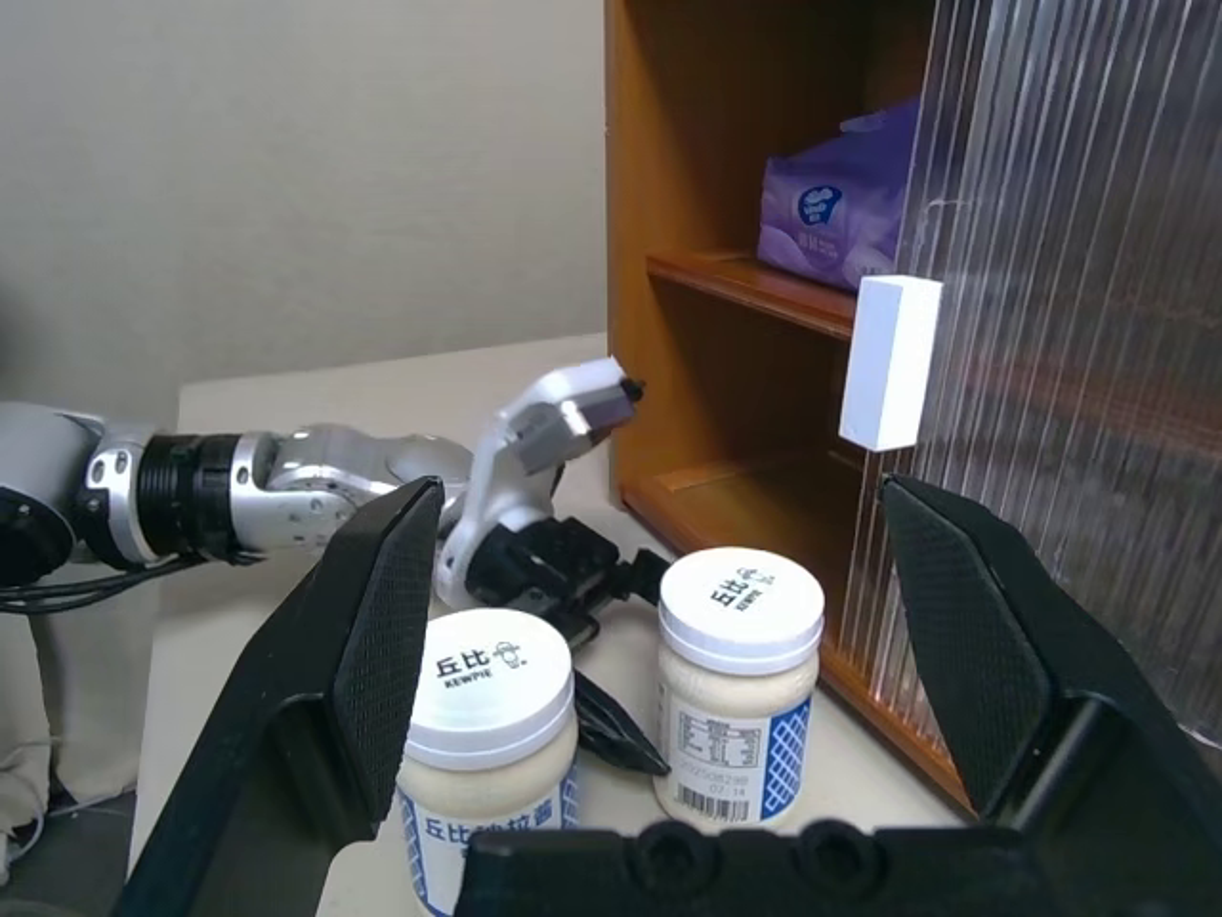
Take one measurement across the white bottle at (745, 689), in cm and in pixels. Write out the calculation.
Physical span ≈ 4.6 cm
Edge pixels: (660, 687), (813, 692)
Span in pixels = √((813 - 660)² + (692 - 687)²) = 153 px
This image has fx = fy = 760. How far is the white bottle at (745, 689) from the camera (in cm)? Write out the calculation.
Distance from the camera = focal length · physical span / span in pixels = 760 · 4.6 / 153 = 22.8 cm
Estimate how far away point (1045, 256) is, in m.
0.194
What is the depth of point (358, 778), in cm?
7.3
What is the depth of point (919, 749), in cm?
25.9
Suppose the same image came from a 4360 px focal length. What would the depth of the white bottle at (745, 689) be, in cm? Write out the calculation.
Distance from the camera = focal length · physical span / span in pixels = 4360 · 4.6 / 153 = 131.1 cm
